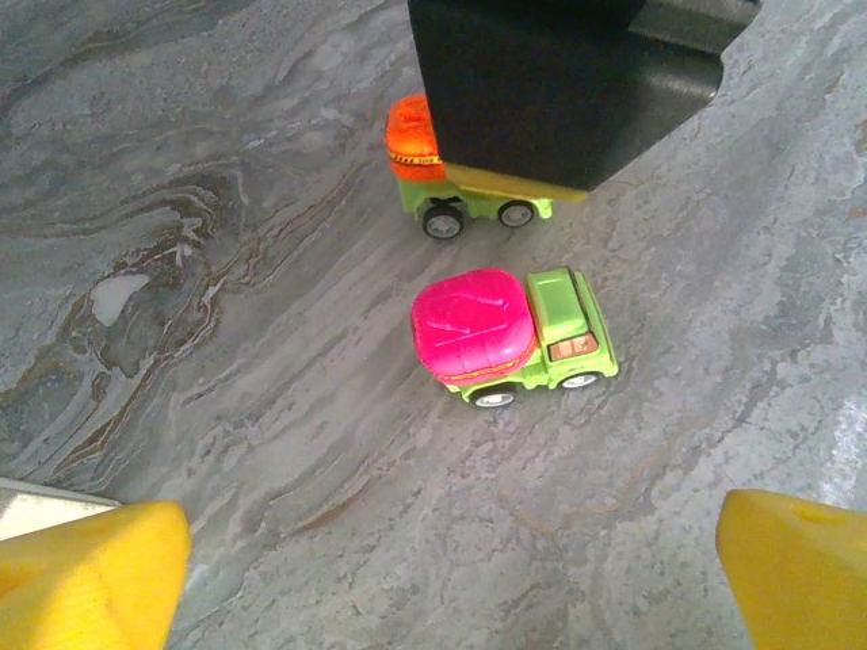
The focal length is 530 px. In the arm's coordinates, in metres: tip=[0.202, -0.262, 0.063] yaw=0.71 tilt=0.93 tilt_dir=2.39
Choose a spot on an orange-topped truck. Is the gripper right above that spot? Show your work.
Orange-topped truck: pixel (435, 199)
Spot straight below the gripper: (474, 550)
Gap right in the image ≈ -0.007 m
Gap up in the image ≈ 0.097 m
Image right, in the arm's axes = (cos(yaw), sin(yaw)) = (cos(0.71), sin(0.71)) = (0.758, 0.652)
Image up, in the arm's axes = (-sin(yaw), cos(yaw)) = (-0.652, 0.758)
Move = gap right × image right + gap up × image up = -0.007 × (0.758, 0.652) + 0.097 × (-0.652, 0.758) = (-0.069, 0.069) m
Target = tip + move = (0.202, -0.262) + (-0.069, 0.069) = (0.133, -0.193) m
Length of the move = √((-0.069)² + 0.069²) = 0.098 m
Lined up (within 0.02 m)? 0.098 ≥ 0.02, so no
